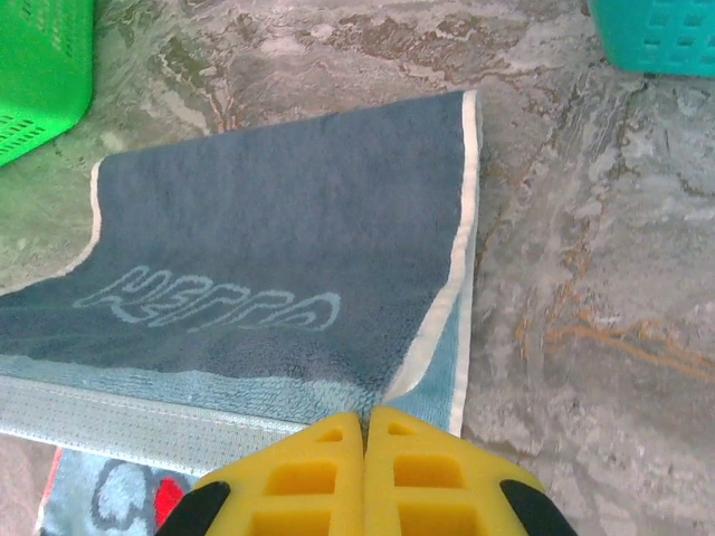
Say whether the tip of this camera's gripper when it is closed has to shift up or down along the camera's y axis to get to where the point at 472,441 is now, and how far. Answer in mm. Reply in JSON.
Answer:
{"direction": "down", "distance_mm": 40}

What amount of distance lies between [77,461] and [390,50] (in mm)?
315

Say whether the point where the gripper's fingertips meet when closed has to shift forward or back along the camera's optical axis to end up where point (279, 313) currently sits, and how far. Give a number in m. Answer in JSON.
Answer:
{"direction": "forward", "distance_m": 0.111}

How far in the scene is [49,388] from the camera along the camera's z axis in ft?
0.426

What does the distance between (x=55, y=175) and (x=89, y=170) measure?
0.043 metres

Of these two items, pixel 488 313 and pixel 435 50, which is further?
pixel 435 50

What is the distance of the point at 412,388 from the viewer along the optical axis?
115 mm

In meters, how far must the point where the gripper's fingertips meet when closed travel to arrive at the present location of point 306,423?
0.013

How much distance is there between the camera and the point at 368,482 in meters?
0.063

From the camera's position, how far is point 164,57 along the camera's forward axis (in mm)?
343

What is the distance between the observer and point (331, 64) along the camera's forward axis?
275 mm

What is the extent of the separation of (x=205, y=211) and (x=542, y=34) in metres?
0.212

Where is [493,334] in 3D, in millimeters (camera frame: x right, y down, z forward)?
(60, 30, 196)

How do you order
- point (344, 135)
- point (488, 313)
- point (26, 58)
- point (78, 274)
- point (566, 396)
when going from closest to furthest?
point (566, 396), point (488, 313), point (344, 135), point (78, 274), point (26, 58)

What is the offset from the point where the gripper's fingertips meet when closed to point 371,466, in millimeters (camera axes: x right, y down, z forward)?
(1, -4, -25)

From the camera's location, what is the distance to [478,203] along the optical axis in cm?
20.1

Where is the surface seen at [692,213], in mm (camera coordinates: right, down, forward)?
(138, -23, 178)

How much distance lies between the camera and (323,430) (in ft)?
0.267

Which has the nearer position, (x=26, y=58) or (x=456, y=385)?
(x=456, y=385)

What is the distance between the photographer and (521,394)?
18.5cm

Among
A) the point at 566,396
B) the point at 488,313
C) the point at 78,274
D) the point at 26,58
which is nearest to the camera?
the point at 566,396

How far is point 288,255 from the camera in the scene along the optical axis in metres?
0.235

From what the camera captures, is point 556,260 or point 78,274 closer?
point 556,260

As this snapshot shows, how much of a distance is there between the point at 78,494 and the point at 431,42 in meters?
0.339

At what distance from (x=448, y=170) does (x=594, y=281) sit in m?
0.082

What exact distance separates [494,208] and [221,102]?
0.206 m

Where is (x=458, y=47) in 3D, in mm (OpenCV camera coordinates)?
(56, -124, 242)
